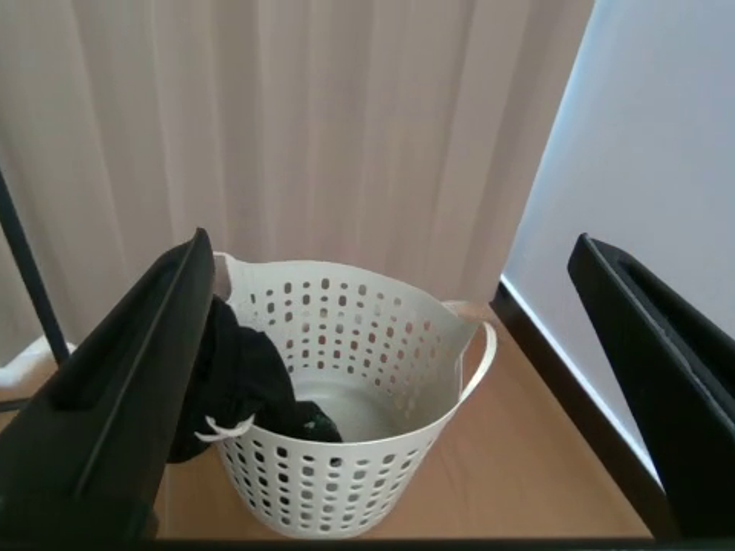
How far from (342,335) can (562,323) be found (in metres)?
0.49

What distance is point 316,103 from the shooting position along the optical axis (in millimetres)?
868

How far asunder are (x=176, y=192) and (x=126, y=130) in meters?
0.13

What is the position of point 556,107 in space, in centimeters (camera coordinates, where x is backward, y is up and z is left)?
(-98.9, 33.1, -37.4)

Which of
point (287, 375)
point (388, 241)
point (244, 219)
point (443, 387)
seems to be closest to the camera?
point (287, 375)

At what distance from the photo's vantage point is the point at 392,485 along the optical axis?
71.1 cm

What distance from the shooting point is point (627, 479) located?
942 millimetres

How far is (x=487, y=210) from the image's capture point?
114.7 centimetres

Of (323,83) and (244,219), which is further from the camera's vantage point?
(244,219)

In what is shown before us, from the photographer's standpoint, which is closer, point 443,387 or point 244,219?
point 443,387

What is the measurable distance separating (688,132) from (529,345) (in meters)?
0.59

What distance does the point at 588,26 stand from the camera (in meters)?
0.93

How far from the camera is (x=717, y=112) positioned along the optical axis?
72.3 centimetres

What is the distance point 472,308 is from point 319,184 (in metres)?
0.57

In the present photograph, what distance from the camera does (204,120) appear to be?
2.766ft

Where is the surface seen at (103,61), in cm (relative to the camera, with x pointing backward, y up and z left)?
(-75.5, 32.9, 40.6)

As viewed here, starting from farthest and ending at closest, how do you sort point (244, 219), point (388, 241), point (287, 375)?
point (388, 241) → point (244, 219) → point (287, 375)

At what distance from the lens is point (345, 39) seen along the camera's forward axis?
2.664 ft

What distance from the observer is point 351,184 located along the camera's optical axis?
100.3 centimetres

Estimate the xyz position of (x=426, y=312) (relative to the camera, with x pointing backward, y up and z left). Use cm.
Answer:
(-84.7, -6.3, -10.0)

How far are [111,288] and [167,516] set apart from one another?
1.535ft

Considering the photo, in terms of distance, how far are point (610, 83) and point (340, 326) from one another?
0.66m

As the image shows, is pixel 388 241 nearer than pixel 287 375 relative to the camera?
No
